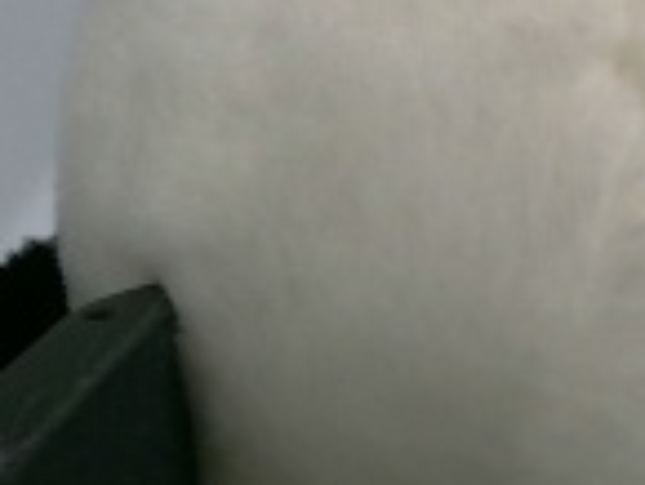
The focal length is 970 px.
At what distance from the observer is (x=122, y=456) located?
8.5 cm

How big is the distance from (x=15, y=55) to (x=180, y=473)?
0.182m

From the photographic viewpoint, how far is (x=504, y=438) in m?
0.083

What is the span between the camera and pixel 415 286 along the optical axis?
0.085 metres

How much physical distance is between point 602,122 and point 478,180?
0.039 ft

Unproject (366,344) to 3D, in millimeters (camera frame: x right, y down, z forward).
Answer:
(4, 9, 88)

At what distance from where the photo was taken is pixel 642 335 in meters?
0.078

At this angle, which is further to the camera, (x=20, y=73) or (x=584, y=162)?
(x=20, y=73)

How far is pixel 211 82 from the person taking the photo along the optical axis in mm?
96

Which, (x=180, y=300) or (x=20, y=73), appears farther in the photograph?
(x=20, y=73)

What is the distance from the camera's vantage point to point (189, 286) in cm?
9.7

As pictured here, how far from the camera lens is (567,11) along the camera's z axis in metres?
0.085

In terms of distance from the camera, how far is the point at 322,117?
90 mm

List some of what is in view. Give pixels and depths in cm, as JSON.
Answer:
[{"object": "panda toy", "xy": [602, 224], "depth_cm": 8.0}]

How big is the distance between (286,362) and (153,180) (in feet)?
0.074

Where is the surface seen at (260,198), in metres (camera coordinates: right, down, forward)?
(-0.005, -0.004, 0.092)

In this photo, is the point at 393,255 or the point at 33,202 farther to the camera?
the point at 33,202
